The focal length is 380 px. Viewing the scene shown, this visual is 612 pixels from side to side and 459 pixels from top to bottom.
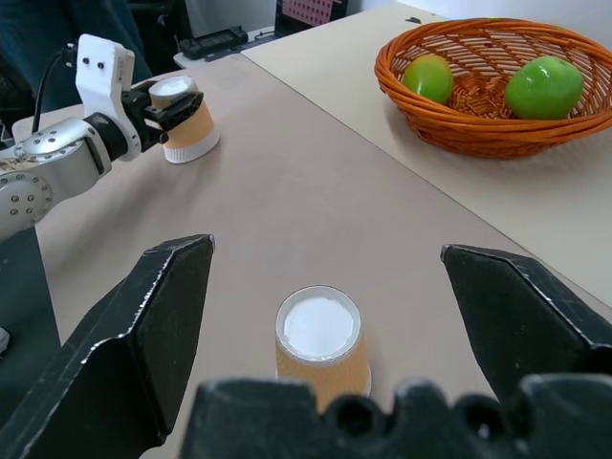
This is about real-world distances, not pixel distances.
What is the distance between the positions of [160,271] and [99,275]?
324 millimetres

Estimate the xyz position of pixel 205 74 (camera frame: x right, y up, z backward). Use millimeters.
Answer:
(-172, 260, -644)

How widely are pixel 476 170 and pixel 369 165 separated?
0.12 meters

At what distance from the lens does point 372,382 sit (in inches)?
10.66

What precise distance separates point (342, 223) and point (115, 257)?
224 mm

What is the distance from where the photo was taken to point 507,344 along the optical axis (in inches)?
2.97

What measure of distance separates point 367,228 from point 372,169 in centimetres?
9.3

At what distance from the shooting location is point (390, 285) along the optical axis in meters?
0.33

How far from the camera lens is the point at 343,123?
507 mm

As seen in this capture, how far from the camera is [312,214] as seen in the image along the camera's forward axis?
15.37 inches

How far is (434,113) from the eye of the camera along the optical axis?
0.39 meters

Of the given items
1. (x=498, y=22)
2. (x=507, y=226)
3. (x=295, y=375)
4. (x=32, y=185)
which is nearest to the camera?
(x=295, y=375)

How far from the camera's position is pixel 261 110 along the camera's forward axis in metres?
0.55

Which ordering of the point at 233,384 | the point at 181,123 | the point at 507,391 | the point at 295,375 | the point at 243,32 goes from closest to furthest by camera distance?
the point at 233,384
the point at 507,391
the point at 295,375
the point at 181,123
the point at 243,32

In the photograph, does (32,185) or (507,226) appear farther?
(507,226)

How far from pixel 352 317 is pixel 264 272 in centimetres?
13.8

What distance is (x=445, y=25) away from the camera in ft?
1.73

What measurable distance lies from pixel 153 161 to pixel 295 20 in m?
0.78

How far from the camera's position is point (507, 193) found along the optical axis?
395mm

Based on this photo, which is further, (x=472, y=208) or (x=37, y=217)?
(x=472, y=208)

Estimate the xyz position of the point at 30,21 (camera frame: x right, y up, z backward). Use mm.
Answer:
(-649, 481, -877)

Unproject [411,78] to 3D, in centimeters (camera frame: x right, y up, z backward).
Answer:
(12.9, 18.0, -46.2)

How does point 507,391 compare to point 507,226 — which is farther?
point 507,226
